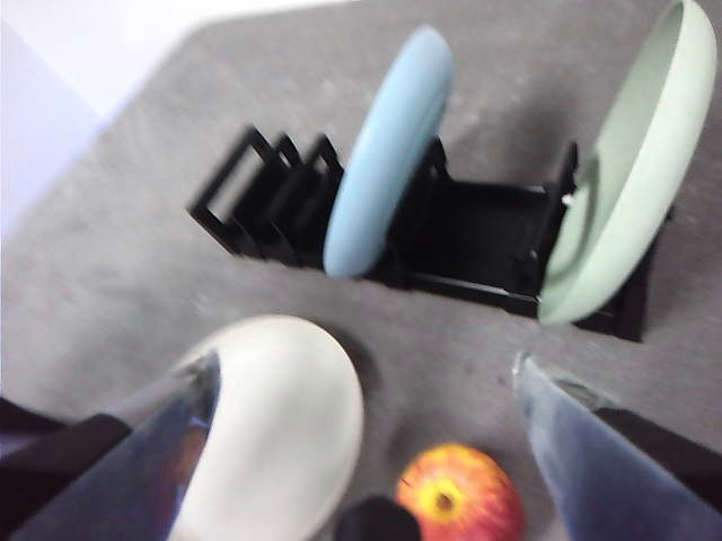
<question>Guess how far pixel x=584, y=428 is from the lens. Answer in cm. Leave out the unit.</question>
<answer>10.0</answer>
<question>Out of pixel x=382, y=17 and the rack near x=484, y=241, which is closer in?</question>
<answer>rack near x=484, y=241</answer>
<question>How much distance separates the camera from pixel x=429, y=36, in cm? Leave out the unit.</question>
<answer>32.9</answer>
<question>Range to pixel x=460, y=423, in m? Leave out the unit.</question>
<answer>0.363</answer>
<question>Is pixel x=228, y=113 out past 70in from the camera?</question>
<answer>no</answer>
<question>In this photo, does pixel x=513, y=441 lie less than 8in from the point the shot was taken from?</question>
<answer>no</answer>
